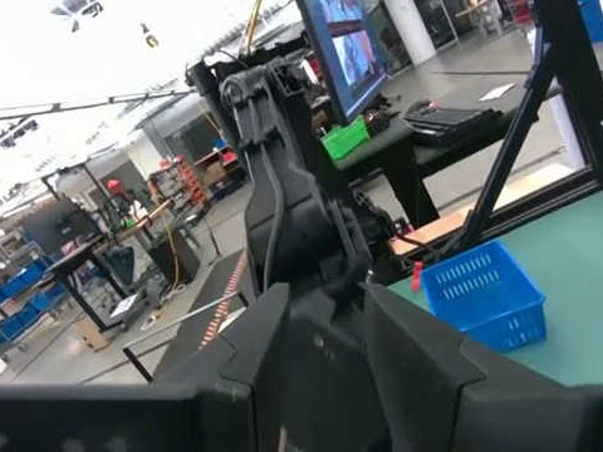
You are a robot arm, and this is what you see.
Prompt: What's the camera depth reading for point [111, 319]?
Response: approximately 3.67 m

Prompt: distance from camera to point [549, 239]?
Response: approximately 0.57 m

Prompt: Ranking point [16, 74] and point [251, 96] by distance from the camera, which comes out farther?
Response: point [16, 74]

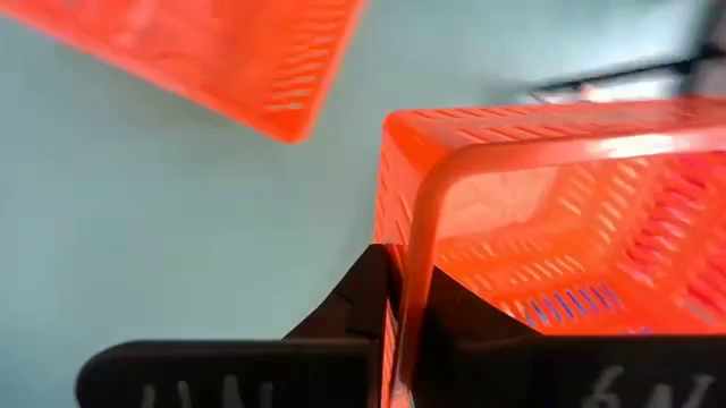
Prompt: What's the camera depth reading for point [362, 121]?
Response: approximately 0.23 m

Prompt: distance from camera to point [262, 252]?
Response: approximately 0.21 m

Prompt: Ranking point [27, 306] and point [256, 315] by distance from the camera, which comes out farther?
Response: point [256, 315]

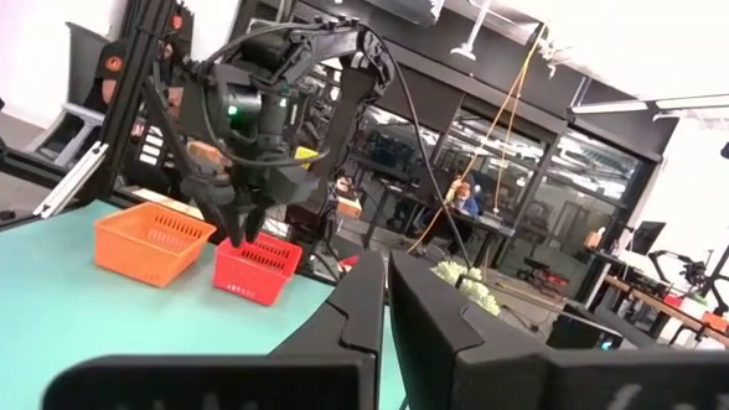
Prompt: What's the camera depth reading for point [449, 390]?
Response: approximately 0.06 m

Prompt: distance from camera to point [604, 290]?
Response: approximately 3.55 m

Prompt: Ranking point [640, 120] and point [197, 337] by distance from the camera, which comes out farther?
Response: point [640, 120]

